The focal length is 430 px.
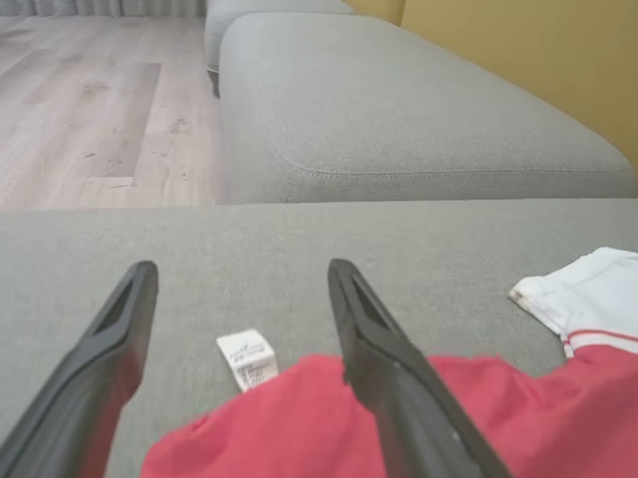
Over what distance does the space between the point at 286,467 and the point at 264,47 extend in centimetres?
98.4

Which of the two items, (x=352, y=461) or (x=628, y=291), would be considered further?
(x=628, y=291)

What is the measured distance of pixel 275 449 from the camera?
18.7cm

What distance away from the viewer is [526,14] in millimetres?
962

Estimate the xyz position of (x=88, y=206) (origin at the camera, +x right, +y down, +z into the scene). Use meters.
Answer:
(-0.565, -0.081, 0.979)

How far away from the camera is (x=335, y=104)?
67.7 cm

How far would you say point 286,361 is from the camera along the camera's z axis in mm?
246

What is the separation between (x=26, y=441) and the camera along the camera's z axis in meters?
0.056

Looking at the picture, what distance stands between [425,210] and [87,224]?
0.307 metres

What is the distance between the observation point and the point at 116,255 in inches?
12.22

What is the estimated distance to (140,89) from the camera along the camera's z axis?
1.712m

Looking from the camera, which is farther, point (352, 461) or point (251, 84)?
point (251, 84)

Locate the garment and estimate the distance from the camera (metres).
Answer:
[604, 443], 0.226 metres

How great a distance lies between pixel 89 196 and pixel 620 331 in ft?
3.520

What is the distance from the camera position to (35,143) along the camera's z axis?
1.217 metres

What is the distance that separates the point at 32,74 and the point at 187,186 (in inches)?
50.03

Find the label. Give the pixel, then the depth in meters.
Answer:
(247, 357), 0.242 meters

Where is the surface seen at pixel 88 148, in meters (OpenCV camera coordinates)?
(-0.709, -0.282, 1.229)
